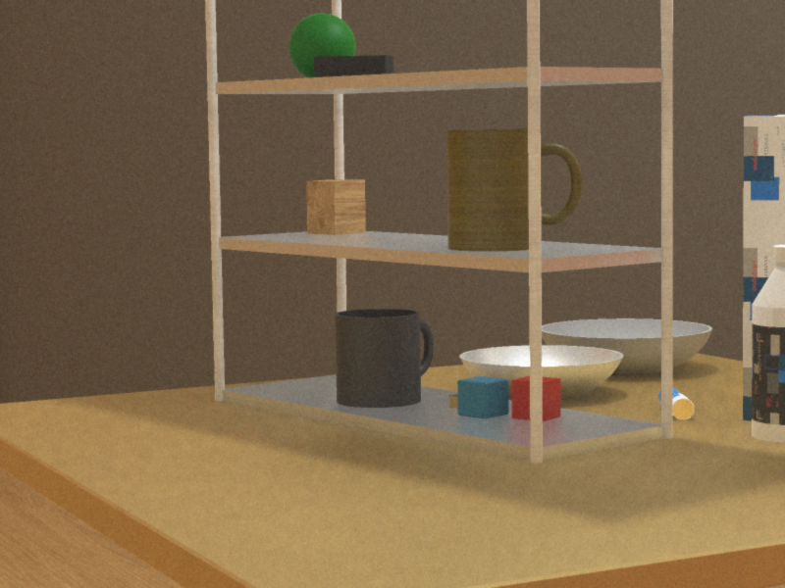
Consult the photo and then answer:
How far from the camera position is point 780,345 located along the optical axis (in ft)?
4.93

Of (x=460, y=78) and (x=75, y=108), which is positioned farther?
(x=75, y=108)

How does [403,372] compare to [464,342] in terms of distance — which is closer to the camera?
[403,372]

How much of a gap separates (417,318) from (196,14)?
3937 mm

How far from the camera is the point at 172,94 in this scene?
553.0 cm

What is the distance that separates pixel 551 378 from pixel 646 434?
0.11 metres

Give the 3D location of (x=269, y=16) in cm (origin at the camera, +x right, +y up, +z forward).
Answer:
(-37.2, 84.1, 533.8)

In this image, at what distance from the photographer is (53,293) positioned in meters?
5.82

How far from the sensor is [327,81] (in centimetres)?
161.8

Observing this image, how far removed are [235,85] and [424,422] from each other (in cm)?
40.1

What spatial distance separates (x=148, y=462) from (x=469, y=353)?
464mm

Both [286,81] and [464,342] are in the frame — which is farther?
[464,342]

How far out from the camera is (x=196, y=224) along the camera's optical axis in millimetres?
5531

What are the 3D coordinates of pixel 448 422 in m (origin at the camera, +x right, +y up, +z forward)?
(0.050, -0.115, 1.568)

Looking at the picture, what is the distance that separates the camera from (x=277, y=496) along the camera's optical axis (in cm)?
132.0

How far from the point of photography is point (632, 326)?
6.719 ft

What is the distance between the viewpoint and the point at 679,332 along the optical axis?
2.01 metres
